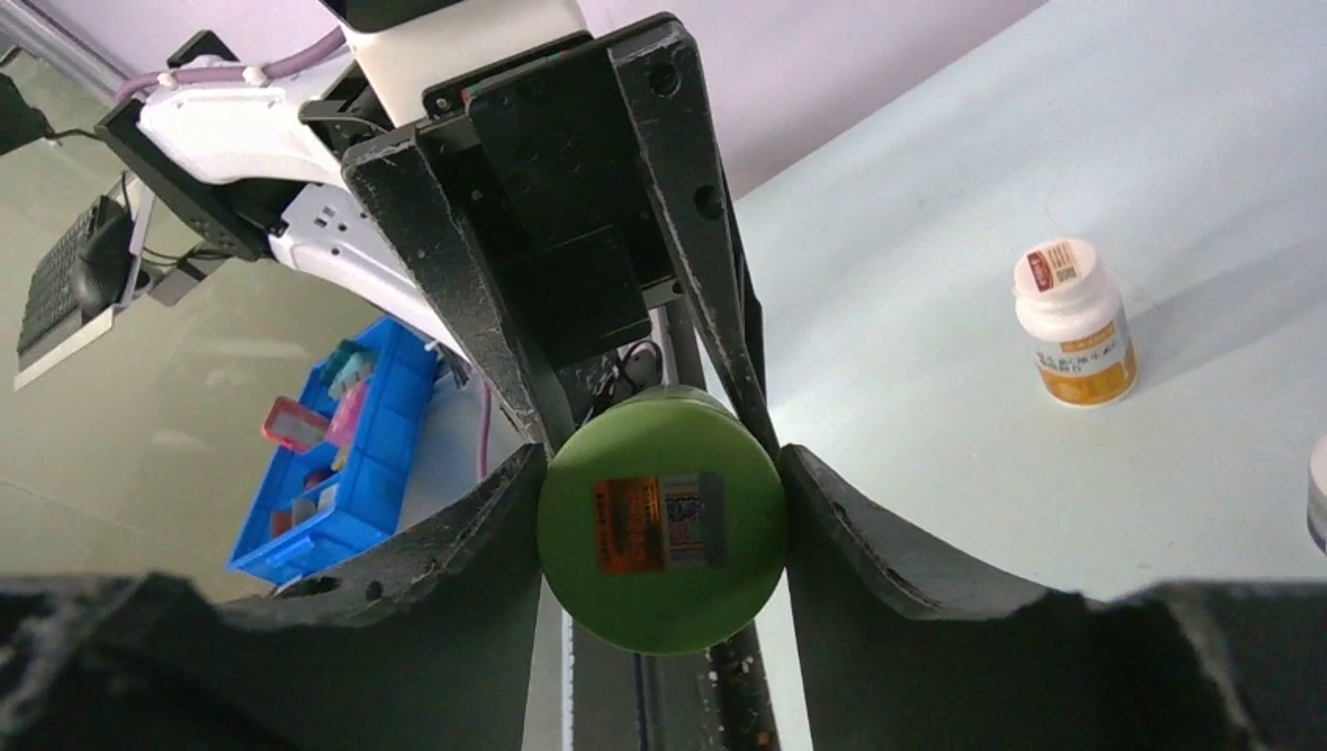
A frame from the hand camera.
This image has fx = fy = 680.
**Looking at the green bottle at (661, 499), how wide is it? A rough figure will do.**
2 inches.

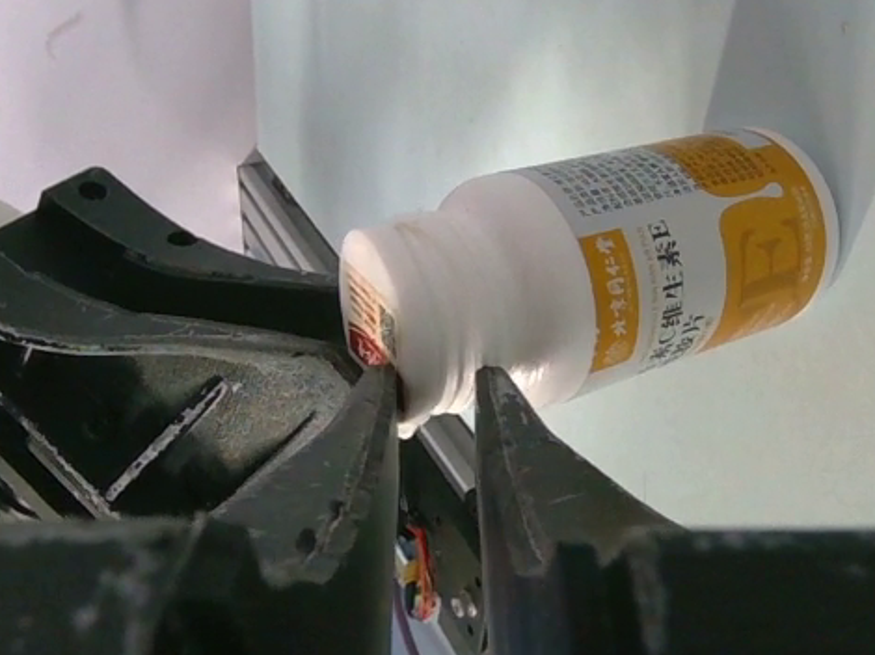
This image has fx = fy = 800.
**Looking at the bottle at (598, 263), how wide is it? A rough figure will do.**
2 inches.

